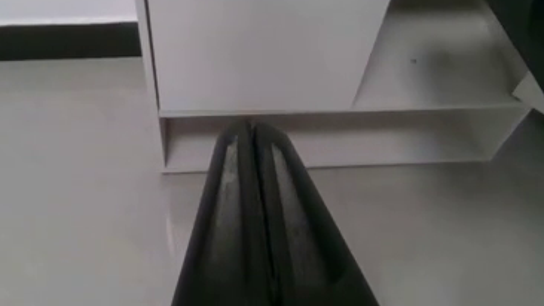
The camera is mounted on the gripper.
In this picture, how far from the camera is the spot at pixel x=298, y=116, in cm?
Around 65.7 centimeters
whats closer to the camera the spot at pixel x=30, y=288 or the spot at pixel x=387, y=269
The spot at pixel x=30, y=288
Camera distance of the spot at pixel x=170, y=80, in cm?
Around 48.5 centimeters
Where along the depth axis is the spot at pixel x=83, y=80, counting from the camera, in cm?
Around 68.8 centimeters
